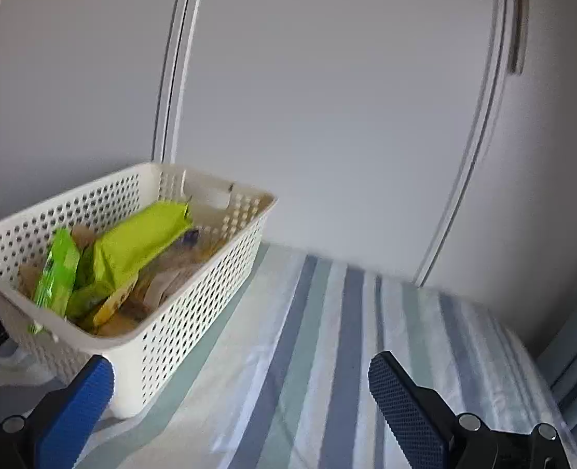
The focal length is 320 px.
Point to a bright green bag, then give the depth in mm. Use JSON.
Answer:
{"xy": [139, 245], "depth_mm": 236}

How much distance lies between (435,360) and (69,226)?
46.5 cm

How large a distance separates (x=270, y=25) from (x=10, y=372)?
49.5 cm

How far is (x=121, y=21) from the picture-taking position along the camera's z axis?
14.30 inches

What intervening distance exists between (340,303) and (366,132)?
24.0 cm

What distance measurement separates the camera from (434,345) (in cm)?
38.6

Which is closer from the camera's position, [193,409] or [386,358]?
[386,358]

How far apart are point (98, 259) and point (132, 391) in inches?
3.87

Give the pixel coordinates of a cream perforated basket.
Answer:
(191,317)

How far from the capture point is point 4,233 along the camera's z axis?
20.7cm

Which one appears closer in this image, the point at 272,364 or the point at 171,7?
the point at 272,364

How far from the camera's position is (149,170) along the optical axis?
410 mm

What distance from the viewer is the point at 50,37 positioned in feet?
1.184

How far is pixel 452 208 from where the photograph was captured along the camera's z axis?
464 millimetres

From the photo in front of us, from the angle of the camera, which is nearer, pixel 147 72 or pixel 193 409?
pixel 193 409

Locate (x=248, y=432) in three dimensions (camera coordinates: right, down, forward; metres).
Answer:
(-0.027, 0.156, 0.218)

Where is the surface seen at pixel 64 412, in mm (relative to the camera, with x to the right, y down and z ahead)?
(-56, 45, 57)

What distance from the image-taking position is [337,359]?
1.053ft

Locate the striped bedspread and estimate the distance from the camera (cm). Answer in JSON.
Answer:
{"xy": [346, 390], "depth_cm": 28.5}

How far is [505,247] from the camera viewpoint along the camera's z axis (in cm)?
47.8
